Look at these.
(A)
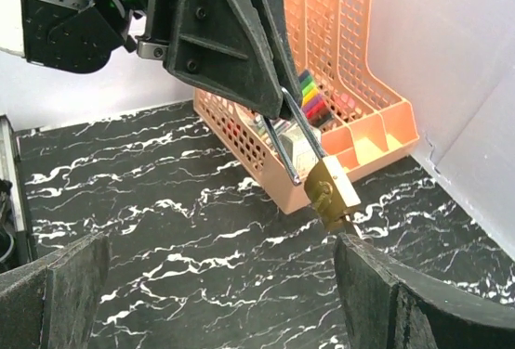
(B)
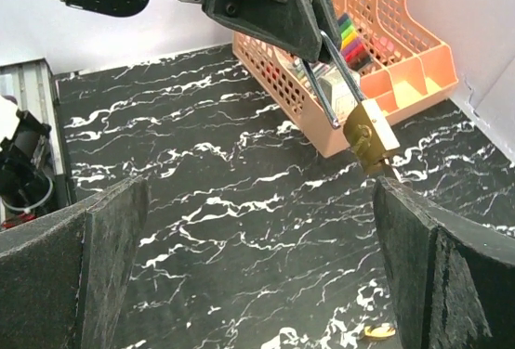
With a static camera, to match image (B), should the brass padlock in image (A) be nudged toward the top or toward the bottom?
toward the top
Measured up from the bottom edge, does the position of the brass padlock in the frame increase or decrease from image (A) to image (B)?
increase
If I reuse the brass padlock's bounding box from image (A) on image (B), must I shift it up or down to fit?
up
